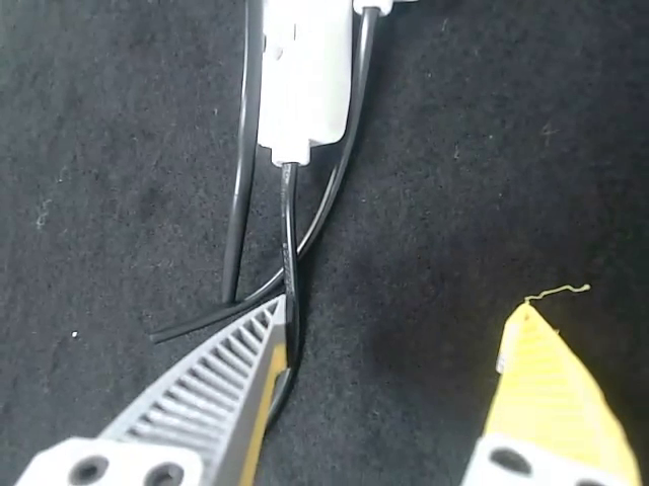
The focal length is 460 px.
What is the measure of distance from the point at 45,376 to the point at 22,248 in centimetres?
5.5

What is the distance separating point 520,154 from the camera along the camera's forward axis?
131 millimetres

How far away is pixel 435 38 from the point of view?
14.3 centimetres

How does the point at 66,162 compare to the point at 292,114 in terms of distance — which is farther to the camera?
the point at 66,162

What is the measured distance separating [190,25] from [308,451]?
15.9cm

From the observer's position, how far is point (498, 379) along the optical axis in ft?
0.416

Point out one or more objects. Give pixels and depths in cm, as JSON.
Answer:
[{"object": "outlet socket", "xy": [304, 72], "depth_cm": 13.5}]

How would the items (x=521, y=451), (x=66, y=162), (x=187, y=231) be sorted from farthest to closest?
(x=66, y=162) > (x=187, y=231) > (x=521, y=451)

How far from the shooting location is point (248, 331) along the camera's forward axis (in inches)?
4.38

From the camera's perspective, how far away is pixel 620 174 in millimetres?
122

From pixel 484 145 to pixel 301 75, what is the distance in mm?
57

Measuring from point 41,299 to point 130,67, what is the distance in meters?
0.102

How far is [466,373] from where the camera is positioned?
0.130 meters

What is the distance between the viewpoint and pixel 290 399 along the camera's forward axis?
148 millimetres

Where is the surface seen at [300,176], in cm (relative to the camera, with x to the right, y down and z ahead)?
(-0.4, -2.0, 15.4)

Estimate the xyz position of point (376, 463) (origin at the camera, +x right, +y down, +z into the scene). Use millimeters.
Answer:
(19, 67, 137)

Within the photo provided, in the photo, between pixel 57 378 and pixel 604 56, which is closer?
pixel 604 56

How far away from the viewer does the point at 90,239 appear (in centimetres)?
18.5
